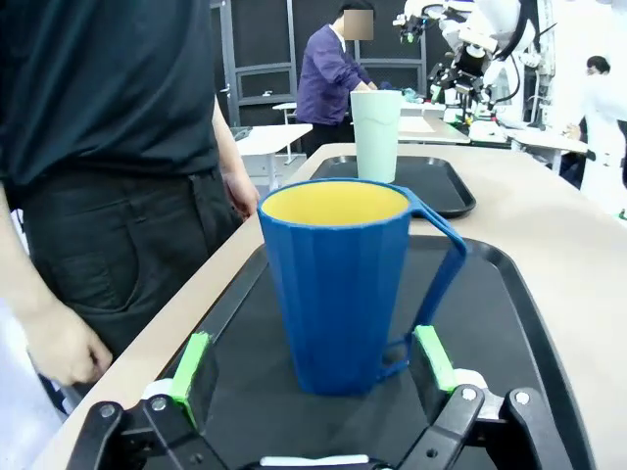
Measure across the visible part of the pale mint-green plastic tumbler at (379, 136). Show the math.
Actual span ≈ 7.0 cm
Edge pixels: (356, 136), (397, 136)
Span in pixels = 397 - 356 = 41 px
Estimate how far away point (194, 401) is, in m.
0.100
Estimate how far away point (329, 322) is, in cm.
17.1
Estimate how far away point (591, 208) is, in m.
0.484
